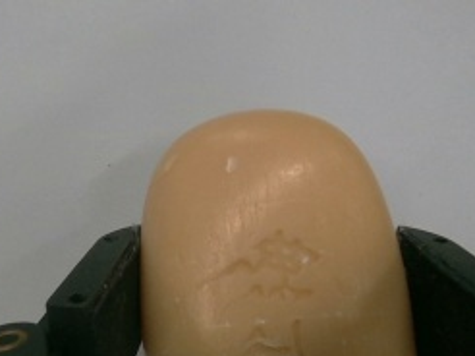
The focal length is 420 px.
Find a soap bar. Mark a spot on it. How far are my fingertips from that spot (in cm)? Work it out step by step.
Where the fingertips would meet: pixel (261, 260), depth ≈ 11.4 cm
Soap bar: pixel (275, 312), depth ≈ 7.6 cm
Forward = object depth - fingertip depth = 7.6 - 11.4 = -3.8 cm
Right of the fingertips ≈ -0.1 cm
Down from the fingertips ≈ 0.7 cm
Straight-line distance = √(forward² + right² + down²) = √((-3.8)² + (-0.1)² + 0.7²) = 3.9 cm
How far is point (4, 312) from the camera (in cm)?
12.3
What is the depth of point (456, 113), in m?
0.153
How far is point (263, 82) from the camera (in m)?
0.155
